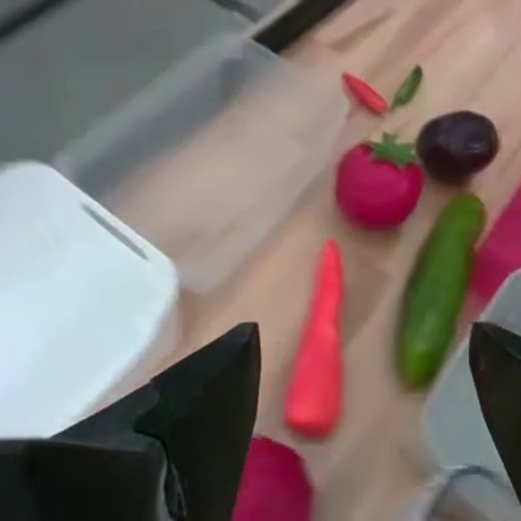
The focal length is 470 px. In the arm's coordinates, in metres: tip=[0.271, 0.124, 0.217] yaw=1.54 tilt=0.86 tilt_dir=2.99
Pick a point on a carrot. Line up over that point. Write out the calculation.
Carrot: at (319, 343)
Going straight down, the gripper lands at: (296, 452)
Offset right in the picture ~ 0.014 m
Offset up in the picture ~ 0.068 m
Picture right, in the arm's axes = (cos(yaw), sin(yaw)) = (cos(1.54), sin(1.54)) = (0.031, 1.000)
Picture up, in the arm's axes = (-sin(yaw), cos(yaw)) = (-1.000, 0.031)
Move = offset right * picture right + offset up * picture up = 0.014 * (0.031, 1.000) + 0.068 * (-1.000, 0.031) = (-0.068, 0.016) m
Target = tip + move = (0.271, 0.124) + (-0.068, 0.016) = (0.203, 0.140) m
Length of the move = sqrt((-0.068)**2 + 0.016**2) = 0.070 m
Lined up before moving (within 0.02 m)? 0.070 >= 0.02, so no
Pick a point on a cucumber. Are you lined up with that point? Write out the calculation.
Cucumber: at (437, 287)
Going straight down, the gripper lands at: (296, 452)
Offset right in the picture ~ 0.094 m
Offset up in the picture ~ 0.108 m
Picture right, in the arm's axes = (cos(yaw), sin(yaw)) = (cos(1.54), sin(1.54)) = (0.031, 1.000)
Picture up, in the arm's axes = (-sin(yaw), cos(yaw)) = (-1.000, 0.031)
Move = offset right * picture right + offset up * picture up = 0.094 * (0.031, 1.000) + 0.108 * (-1.000, 0.031) = (-0.105, 0.097) m
Target = tip + move = (0.271, 0.124) + (-0.105, 0.097) = (0.166, 0.221) m
Length of the move = sqrt((-0.105)**2 + 0.097**2) = 0.143 m
Lined up (within 0.02 m)? 0.143 >= 0.02, so no
